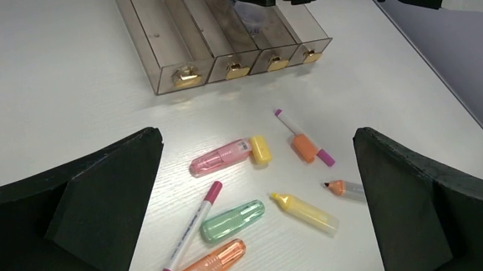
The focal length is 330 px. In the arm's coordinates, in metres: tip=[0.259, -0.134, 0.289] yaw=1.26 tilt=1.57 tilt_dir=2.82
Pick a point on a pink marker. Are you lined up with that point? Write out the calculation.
Pink marker: at (235, 152)
Spot straight below the gripper: (173, 261)
Gap right in the image: about 0.059 m
Gap up in the image: about 0.141 m
Image right, in the arm's axes = (cos(yaw), sin(yaw)) = (cos(1.26), sin(1.26)) = (0.306, 0.952)
Image up, in the arm's axes = (-sin(yaw), cos(yaw)) = (-0.952, 0.306)
Move = gap right * image right + gap up * image up = 0.059 * (0.306, 0.952) + 0.141 * (-0.952, 0.306) = (-0.116, 0.099) m
Goal = tip + move = (0.259, -0.134) + (-0.116, 0.099) = (0.143, -0.035) m
Length of the move = sqrt((-0.116)^2 + 0.099^2) = 0.153 m
Lined up (within 0.02 m)? 0.153 >= 0.02, so no
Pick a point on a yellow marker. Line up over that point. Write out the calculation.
Yellow marker: at (322, 220)
Spot straight below the gripper: (173, 261)
Gap right in the image: about 0.185 m
Gap up in the image: about 0.064 m
Image right, in the arm's axes = (cos(yaw), sin(yaw)) = (cos(1.26), sin(1.26)) = (0.306, 0.952)
Image up, in the arm's axes = (-sin(yaw), cos(yaw)) = (-0.952, 0.306)
Move = gap right * image right + gap up * image up = 0.185 * (0.306, 0.952) + 0.064 * (-0.952, 0.306) = (-0.004, 0.196) m
Goal = tip + move = (0.259, -0.134) + (-0.004, 0.196) = (0.255, 0.062) m
Length of the move = sqrt((-0.004)^2 + 0.196^2) = 0.196 m
Already lined up (within 0.02 m)? 0.196 >= 0.02, so no
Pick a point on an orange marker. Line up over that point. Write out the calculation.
Orange marker: at (343, 188)
Spot straight below the gripper: (173, 261)
Gap right in the image: about 0.226 m
Gap up in the image: about 0.115 m
Image right, in the arm's axes = (cos(yaw), sin(yaw)) = (cos(1.26), sin(1.26)) = (0.306, 0.952)
Image up, in the arm's axes = (-sin(yaw), cos(yaw)) = (-0.952, 0.306)
Move = gap right * image right + gap up * image up = 0.226 * (0.306, 0.952) + 0.115 * (-0.952, 0.306) = (-0.040, 0.250) m
Goal = tip + move = (0.259, -0.134) + (-0.040, 0.250) = (0.219, 0.116) m
Length of the move = sqrt((-0.040)^2 + 0.250^2) = 0.253 m
Already lined up (within 0.02 m)? 0.253 >= 0.02, so no
